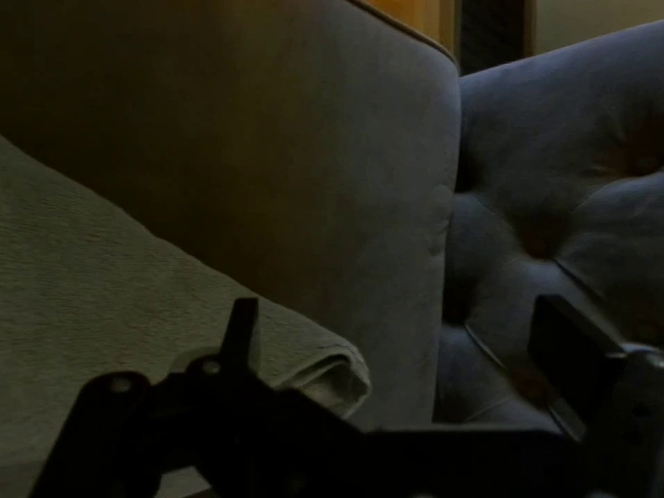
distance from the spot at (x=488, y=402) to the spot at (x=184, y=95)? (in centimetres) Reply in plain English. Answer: The Euclidean distance from the spot at (x=488, y=402) to the spot at (x=184, y=95) measures 46.0 cm.
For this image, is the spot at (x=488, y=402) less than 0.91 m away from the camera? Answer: Yes
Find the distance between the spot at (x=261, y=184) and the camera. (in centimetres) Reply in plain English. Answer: The spot at (x=261, y=184) lies at roughly 36.5 cm from the camera.
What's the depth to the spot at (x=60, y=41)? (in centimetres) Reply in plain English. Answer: Relative to the camera, the spot at (x=60, y=41) sits at a depth of 26.2 cm.
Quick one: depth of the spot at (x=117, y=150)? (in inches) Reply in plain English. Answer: In this image, the depth of the spot at (x=117, y=150) is roughly 11.1 in.
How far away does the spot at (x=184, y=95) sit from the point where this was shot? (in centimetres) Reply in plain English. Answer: From the viewpoint of this photo, the spot at (x=184, y=95) is 31.5 cm away.
